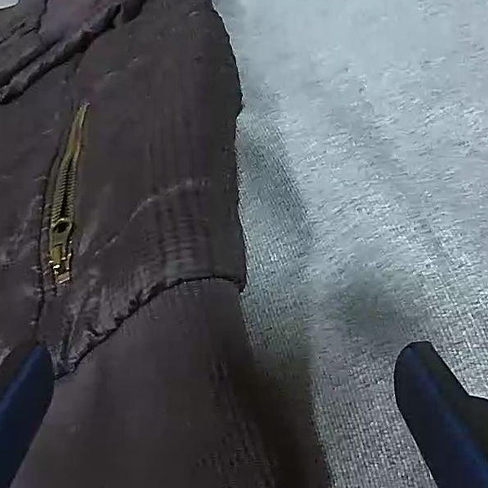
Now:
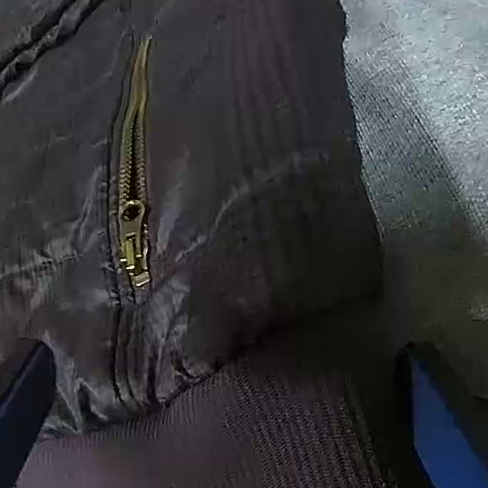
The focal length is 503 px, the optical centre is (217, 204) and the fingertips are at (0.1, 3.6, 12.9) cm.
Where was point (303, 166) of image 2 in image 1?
[193, 187]
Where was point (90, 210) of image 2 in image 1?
[26, 228]
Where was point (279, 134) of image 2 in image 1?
[178, 168]
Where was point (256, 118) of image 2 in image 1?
[163, 158]
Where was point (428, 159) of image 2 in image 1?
[286, 194]
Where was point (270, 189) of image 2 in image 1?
[168, 199]
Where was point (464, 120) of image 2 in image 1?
[315, 167]
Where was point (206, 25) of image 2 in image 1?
[136, 96]
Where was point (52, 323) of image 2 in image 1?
out of view
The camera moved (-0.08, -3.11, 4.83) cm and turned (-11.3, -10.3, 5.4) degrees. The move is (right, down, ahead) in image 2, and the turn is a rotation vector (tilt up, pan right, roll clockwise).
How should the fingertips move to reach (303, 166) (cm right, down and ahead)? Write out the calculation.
In image 1: (193, 187)
Lens distortion: small
With the camera's turn undone = (193, 187) rotated by (11.3, 10.3, -5.4) degrees = (278, 83)
Shift in y = 83 - 166 = -83 px
Pixels from centre = 83 - 204 = -121 px
Depth = (focal length · move down - pixels from centre · move ahead) / shift = (503 · (-3.11) - (-121) · 4.83) / (-83) = (-1564.33 - (-584.43)) / (-83) = -979.9 / (-83) = 11.8 cm
Right of the camera = (x - centre x) · depth / focal length = (303 - 217) · 11.8 / 503 = 2.0 cm
Down from the camera = (y - centre y) · depth / focal length = (166 - 204) · 11.8 / 503 = -0.9 cm
Offset = (right, down, depth) - fingertips = (2.0, -0.9, 11.8) - (0.1, 3.6, 12.9) = (1.9, -4.5, -1.1) cm
Between the fingers? no
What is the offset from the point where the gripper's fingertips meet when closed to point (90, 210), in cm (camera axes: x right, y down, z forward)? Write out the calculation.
In image 1: (26, 228)
Lens distortion: large, but it mostly cancels out here
With the camera's turn undone = (26, 228) rotated by (11.3, 10.3, -5.4) degrees = (121, 142)
Shift in y = 142 - 210 = -68 px
Pixels from centre = 142 - 204 = -62 px
Depth = (focal length · move down - pixels from centre · move ahead) / shift = (503 · (-3.11) - (-62) · 4.83) / (-68) = (-1564.33 - (-299.46)) / (-68) = -1264.87 / (-68) = 18.6 cm
Right of the camera = (x - centre x) · depth / focal length = (90 - 217) · 18.6 / 503 = -4.7 cm
Down from the camera = (y - centre y) · depth / focal length = (210 - 204) · 18.6 / 503 = 0.2 cm
Offset = (right, down, depth) - fingertips = (-4.7, 0.2, 18.6) - (0.1, 3.6, 12.9) = (-4.8, -3.4, 5.7) cm
Between the fingers? no
